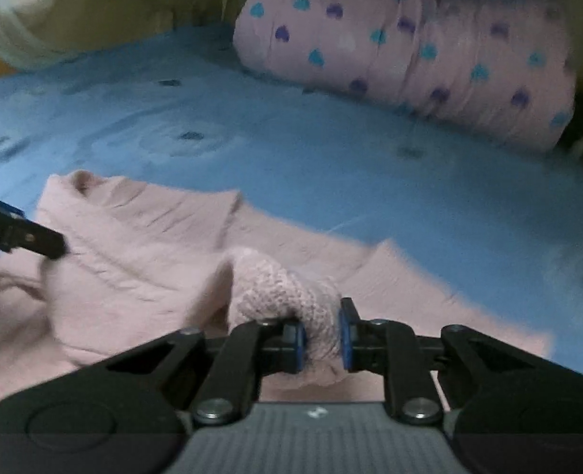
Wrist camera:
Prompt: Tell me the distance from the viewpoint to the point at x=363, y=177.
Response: The camera is 0.450 m from the point at x=363, y=177.

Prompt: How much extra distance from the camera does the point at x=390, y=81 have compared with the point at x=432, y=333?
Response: I'd say 0.462 m.

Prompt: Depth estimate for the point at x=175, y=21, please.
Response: 1.222 m, roughly.

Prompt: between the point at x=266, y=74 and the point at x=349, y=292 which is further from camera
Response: The point at x=266, y=74 sits farther back.

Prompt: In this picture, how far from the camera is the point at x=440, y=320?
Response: Looks like 0.242 m.

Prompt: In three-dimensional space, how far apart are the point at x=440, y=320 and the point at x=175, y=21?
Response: Approximately 1.499 m.

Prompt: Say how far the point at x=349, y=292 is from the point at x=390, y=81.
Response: My estimate is 0.600 m.

